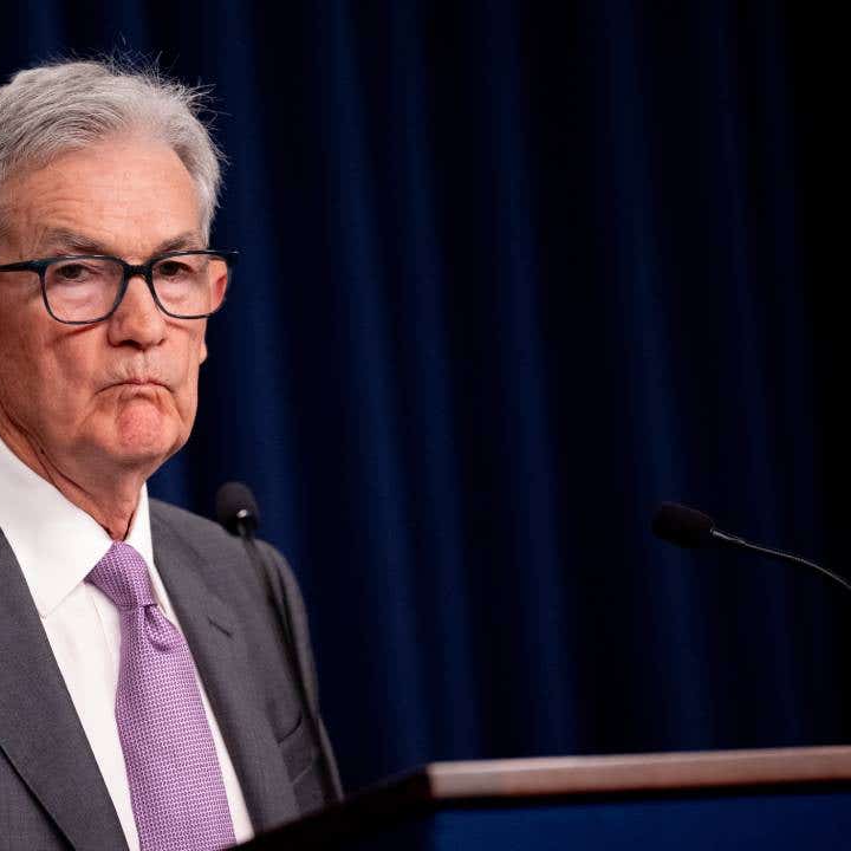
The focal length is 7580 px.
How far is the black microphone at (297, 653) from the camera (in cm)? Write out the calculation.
Edge pixels: (225, 482), (342, 788)
Physical size across the line of sight ~ 19.2 cm
Size in pixels = sqrt((342 - 225)**2 + (788 - 482)**2) = 328 px
Depth = focal length * physical size / size in pixels = 7580 * 19.2 / 328 = 443.7 cm
